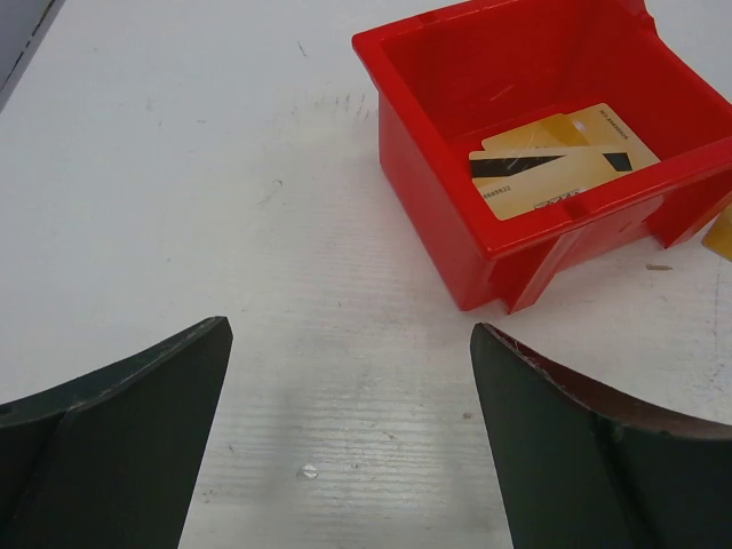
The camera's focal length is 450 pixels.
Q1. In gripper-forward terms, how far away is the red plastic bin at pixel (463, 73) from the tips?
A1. 5.5 inches.

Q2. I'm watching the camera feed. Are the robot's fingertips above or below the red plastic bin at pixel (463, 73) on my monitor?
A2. Below.

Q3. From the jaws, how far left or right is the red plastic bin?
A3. 2.1 inches to the right.

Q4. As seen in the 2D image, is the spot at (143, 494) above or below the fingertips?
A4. Below.

